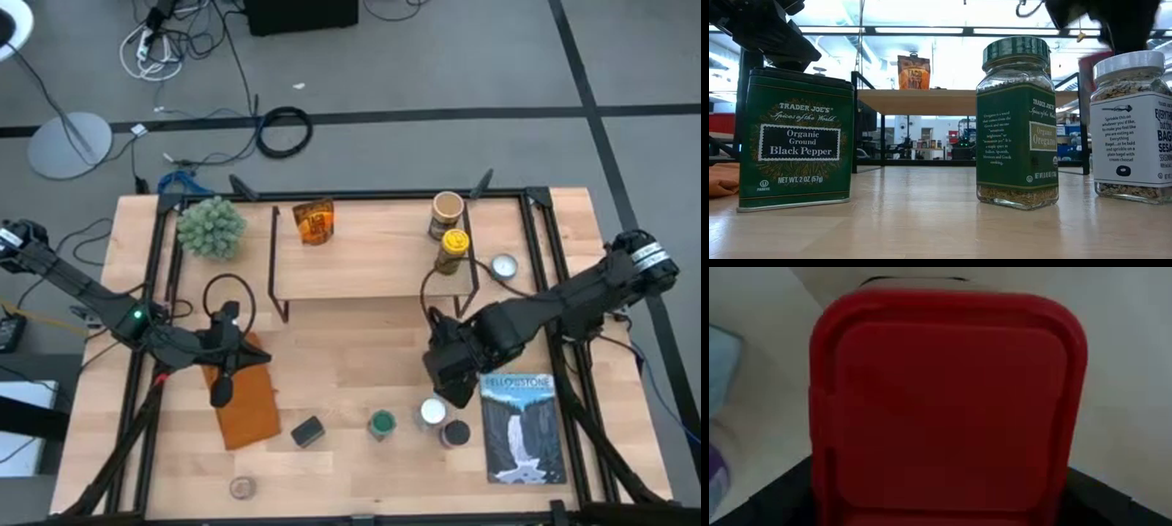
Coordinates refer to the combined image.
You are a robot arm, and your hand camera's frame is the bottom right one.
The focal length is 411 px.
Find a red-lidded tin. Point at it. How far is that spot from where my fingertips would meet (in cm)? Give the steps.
Where the fingertips would meet: pixel (927, 462), depth ≈ 10.9 cm
Red-lidded tin: pixel (948, 441), depth ≈ 7.4 cm
Ahead = object depth - fingertip depth = 7.4 - 10.9 = -3.5 cm
Right of the fingertips ≈ 0.0 cm
Down from the fingertips ≈ -1.0 cm
Straight-line distance = √(ahead² + right² + down²) = √((-3.5)² + 0.0² + (-1.0)²) = 3.6 cm
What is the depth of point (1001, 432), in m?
0.073
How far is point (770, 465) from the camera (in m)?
0.239
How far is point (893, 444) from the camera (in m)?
0.074
